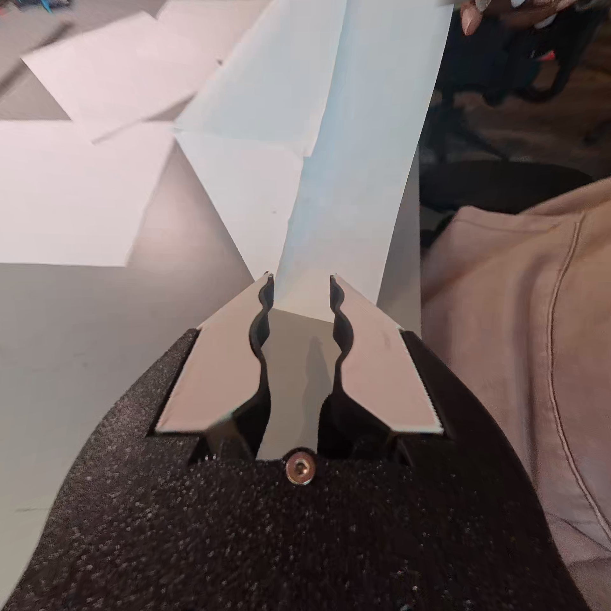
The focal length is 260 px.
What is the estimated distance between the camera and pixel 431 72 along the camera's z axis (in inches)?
7.54

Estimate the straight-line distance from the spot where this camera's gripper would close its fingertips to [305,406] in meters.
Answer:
0.10

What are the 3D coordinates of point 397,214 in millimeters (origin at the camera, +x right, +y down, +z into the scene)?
(92, -91, 256)

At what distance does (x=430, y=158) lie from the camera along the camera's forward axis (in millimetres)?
1262

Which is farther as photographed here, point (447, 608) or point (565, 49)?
point (565, 49)

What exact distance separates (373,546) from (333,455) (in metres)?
0.14

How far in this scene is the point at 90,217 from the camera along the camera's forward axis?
0.27 metres

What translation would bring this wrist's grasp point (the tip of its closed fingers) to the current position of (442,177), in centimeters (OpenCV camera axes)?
(19.4, -16.6, 21.0)

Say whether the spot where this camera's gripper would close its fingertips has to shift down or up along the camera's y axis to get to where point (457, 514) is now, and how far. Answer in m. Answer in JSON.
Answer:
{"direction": "down", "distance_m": 0.052}

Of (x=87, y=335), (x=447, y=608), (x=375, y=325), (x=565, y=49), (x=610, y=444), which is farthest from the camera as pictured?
(x=565, y=49)

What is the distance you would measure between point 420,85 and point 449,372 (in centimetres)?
22.2

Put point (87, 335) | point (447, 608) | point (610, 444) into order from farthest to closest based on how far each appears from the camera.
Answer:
point (87, 335), point (610, 444), point (447, 608)

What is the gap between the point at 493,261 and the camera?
224mm

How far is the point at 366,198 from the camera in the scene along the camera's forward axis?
24.4 cm

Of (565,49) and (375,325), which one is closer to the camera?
(375,325)

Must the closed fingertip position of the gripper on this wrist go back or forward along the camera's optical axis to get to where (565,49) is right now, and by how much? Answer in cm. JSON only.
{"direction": "forward", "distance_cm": 58.0}

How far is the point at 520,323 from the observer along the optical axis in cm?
18.5

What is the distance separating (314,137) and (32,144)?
1.253ft

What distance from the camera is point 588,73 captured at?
149.3cm

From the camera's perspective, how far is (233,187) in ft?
0.67

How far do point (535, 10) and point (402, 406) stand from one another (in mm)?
410

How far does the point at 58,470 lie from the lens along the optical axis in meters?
0.18

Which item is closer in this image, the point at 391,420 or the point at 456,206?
the point at 391,420

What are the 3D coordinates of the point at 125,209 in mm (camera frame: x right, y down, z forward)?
(-191, -102, 272)

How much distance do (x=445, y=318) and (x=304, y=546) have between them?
0.22 m

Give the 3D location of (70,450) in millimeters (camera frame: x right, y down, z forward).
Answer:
(-165, 102, 181)

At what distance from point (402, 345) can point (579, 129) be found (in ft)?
6.65
